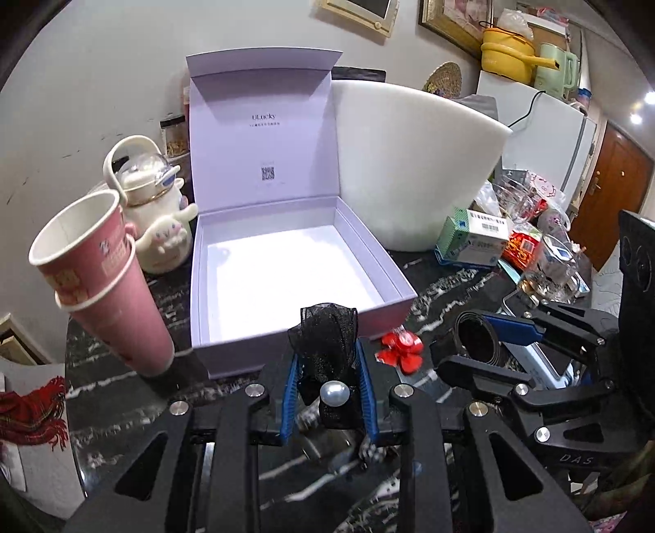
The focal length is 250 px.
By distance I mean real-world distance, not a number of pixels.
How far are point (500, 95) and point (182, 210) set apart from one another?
1079 mm

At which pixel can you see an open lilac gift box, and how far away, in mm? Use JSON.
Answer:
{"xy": [393, 271], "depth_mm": 283}

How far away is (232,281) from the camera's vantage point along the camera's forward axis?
314 millimetres

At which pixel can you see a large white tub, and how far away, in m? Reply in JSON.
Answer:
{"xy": [414, 164], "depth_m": 0.305}

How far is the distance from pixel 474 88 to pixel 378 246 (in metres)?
1.00

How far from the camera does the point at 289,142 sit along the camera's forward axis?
0.33 metres

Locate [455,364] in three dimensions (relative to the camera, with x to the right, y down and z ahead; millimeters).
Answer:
(68, 45, 113)

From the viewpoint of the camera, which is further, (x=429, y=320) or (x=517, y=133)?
(x=517, y=133)

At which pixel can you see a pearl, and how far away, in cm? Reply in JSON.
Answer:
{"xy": [334, 393], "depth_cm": 9.2}

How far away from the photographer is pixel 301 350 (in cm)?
10.6

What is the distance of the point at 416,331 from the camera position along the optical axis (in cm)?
28.5

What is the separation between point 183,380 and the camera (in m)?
0.21

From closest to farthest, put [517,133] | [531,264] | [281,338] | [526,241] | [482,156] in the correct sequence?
[281,338], [482,156], [531,264], [526,241], [517,133]

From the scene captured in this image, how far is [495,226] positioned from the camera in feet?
1.10

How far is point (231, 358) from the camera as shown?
210 millimetres

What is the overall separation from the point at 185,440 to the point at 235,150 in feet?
1.17

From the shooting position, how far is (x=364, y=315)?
0.23 m

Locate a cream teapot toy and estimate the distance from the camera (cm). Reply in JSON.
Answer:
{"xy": [160, 205], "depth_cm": 24.8}

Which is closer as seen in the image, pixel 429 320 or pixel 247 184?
pixel 429 320

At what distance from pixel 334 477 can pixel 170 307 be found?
10.58 inches

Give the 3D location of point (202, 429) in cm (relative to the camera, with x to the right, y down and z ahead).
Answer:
(-3.9, 4.8, 6.2)
